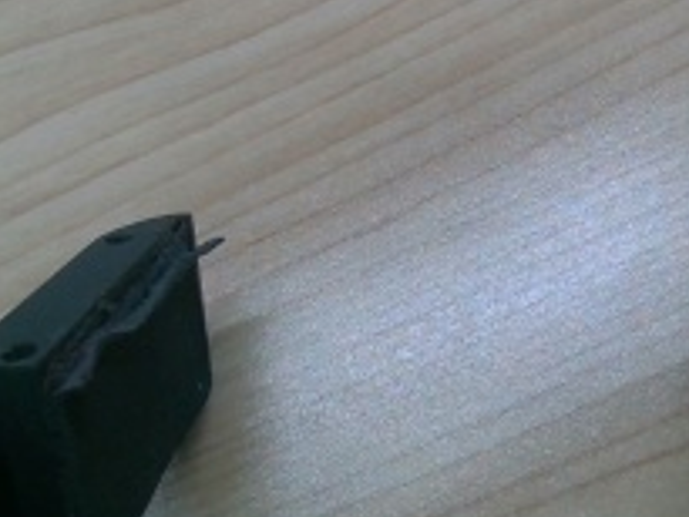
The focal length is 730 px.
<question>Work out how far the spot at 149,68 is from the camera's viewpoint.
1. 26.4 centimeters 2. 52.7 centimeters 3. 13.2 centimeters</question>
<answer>3</answer>
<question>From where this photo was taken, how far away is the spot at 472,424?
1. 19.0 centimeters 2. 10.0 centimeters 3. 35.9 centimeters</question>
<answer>2</answer>
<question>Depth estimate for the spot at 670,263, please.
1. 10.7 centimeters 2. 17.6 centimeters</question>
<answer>1</answer>
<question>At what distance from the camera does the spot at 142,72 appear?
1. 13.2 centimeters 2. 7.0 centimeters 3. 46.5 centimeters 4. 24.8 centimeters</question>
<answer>1</answer>
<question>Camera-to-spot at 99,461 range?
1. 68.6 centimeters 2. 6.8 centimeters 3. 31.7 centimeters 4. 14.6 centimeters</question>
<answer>2</answer>
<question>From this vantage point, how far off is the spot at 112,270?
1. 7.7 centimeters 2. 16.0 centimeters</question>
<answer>1</answer>
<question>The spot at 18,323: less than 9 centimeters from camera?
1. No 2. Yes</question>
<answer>2</answer>
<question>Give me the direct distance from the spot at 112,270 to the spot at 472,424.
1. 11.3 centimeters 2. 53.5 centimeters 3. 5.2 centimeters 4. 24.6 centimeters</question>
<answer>3</answer>
